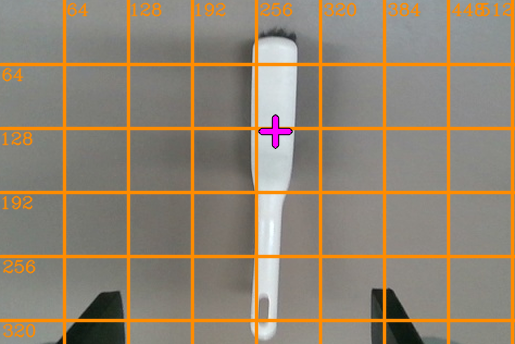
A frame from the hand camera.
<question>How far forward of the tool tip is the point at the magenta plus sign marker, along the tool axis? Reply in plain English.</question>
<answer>Approx. 22.6 centimetres.</answer>
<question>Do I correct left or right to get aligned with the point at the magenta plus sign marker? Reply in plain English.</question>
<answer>Right, judging by the image.</answer>
